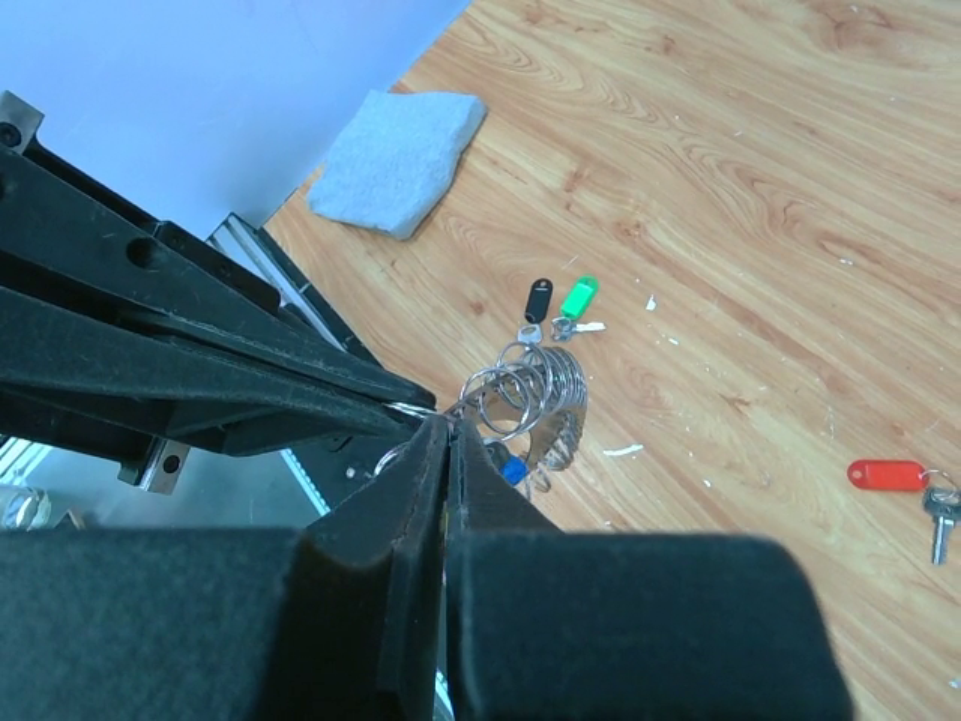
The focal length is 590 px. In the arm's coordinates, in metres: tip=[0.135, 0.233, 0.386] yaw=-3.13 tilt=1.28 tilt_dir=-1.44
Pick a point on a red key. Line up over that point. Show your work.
Red key: at (868, 473)
Where the gripper would land: (644, 546)
Error right in the picture: about 0.167 m
Error up in the picture: about 0.045 m
Picture right, in the arm's axes = (cos(yaw), sin(yaw)) = (cos(-3.13), sin(-3.13)) = (-1.000, -0.012)
Picture up, in the arm's axes = (-sin(yaw), cos(yaw)) = (0.012, -1.000)
Move = error right * picture right + error up * picture up = 0.167 * (-1.000, -0.012) + 0.045 * (0.012, -1.000) = (-0.166, -0.047) m
New position = tip + move = (0.135, 0.233) + (-0.166, -0.047) = (-0.031, 0.186) m
Length of the move = sqrt((-0.166)^2 + (-0.047)^2) = 0.173 m
Lined up to begin with (within 0.02 m)? 0.173 >= 0.02, so no
